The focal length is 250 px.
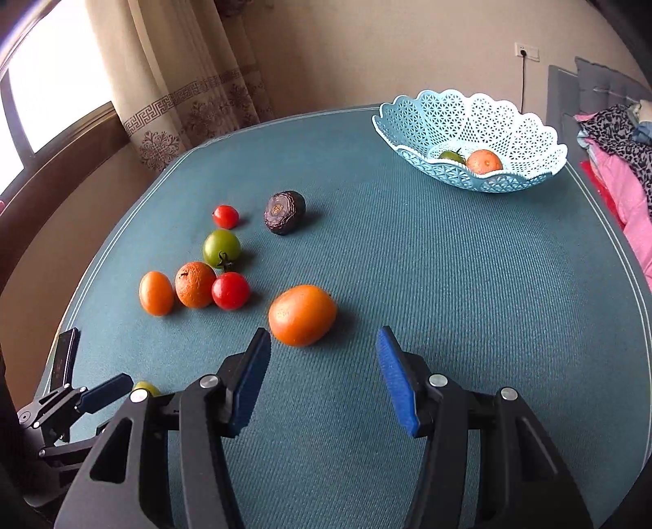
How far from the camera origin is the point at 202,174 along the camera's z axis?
1.243ft

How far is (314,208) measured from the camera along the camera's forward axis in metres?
0.244

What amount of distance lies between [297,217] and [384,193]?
8.9 cm

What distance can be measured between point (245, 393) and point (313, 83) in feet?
4.964

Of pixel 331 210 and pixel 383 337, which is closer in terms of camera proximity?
pixel 383 337

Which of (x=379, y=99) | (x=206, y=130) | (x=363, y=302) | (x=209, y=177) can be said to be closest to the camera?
(x=363, y=302)

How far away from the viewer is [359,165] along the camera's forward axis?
0.913ft

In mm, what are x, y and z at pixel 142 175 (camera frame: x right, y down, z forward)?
(-561, -290, 587)

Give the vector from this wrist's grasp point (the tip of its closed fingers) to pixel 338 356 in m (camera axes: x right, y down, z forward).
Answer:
(0.008, 0.018, 0.020)

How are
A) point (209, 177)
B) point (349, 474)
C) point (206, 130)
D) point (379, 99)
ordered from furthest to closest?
point (379, 99) → point (206, 130) → point (209, 177) → point (349, 474)

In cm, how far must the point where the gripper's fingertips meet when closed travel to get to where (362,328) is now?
3.7

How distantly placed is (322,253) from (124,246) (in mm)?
334

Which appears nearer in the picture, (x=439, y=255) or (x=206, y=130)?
(x=439, y=255)

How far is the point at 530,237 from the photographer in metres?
0.160

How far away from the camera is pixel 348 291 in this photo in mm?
177

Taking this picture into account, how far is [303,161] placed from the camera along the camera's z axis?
0.315 meters

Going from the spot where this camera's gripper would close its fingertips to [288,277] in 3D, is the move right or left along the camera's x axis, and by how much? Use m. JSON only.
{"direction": "left", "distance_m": 0.029}

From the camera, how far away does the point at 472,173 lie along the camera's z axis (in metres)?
0.153

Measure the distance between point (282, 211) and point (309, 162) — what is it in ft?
0.419

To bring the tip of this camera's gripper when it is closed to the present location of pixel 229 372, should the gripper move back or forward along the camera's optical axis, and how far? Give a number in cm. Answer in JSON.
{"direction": "back", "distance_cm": 4.7}

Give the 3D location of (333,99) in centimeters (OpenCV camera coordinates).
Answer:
(6.1, -96.5, 119.3)

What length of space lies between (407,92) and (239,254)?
1.396 m

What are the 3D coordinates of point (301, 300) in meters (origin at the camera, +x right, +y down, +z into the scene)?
(-0.012, 0.018, 0.144)

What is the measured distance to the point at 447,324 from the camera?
0.143 m

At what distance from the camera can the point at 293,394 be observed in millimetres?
141

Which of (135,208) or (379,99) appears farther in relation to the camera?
(379,99)

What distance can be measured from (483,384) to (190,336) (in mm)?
216
